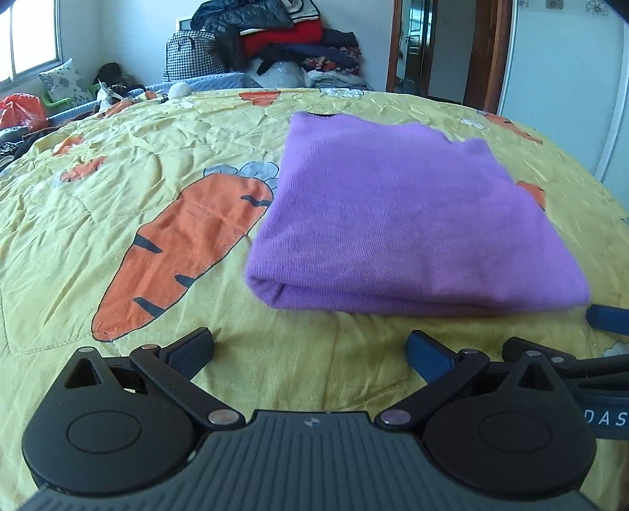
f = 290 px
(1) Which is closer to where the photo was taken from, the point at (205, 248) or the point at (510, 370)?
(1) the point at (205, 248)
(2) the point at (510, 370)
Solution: (2) the point at (510, 370)
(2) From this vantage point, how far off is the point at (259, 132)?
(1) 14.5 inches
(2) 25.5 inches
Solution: (1) 14.5 inches
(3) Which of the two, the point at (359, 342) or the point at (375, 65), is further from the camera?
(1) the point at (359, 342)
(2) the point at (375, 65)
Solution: (2) the point at (375, 65)
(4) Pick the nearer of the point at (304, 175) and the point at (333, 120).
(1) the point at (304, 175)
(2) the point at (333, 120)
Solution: (1) the point at (304, 175)
